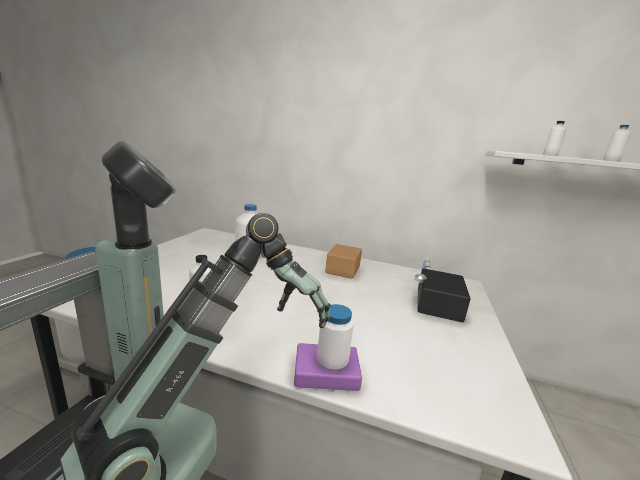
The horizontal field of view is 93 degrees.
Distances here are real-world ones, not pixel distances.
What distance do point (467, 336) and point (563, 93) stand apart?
1540 mm

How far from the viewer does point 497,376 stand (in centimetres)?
112.0

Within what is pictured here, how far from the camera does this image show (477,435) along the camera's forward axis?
877mm

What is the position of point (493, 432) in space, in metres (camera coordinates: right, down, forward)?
(0.511, 0.567, 0.891)

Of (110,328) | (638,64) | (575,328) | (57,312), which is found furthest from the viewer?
(575,328)

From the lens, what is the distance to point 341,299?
1.57 metres

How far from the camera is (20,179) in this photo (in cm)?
332.7

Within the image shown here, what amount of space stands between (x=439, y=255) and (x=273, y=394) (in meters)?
1.58

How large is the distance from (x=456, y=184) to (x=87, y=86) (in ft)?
10.77

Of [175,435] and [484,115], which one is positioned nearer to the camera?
[175,435]

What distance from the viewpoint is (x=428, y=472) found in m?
1.00

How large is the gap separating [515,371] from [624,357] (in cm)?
159.5

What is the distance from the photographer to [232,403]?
3.904ft

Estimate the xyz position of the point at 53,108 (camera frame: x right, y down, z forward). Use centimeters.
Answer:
(-259.4, -128.0, 294.4)

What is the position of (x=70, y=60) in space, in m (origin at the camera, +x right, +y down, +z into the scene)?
(-2.252, -1.620, 2.730)

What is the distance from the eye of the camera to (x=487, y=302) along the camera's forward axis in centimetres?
168.0

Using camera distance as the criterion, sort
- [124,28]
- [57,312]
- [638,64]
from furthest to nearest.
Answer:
1. [124,28]
2. [638,64]
3. [57,312]

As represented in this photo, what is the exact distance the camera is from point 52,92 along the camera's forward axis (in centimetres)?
289.4

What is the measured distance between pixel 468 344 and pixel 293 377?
77.2cm

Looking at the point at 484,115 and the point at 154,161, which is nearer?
the point at 484,115

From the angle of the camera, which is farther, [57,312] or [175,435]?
[57,312]

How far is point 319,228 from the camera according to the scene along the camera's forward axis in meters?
2.44

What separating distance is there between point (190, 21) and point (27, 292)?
98.91 inches
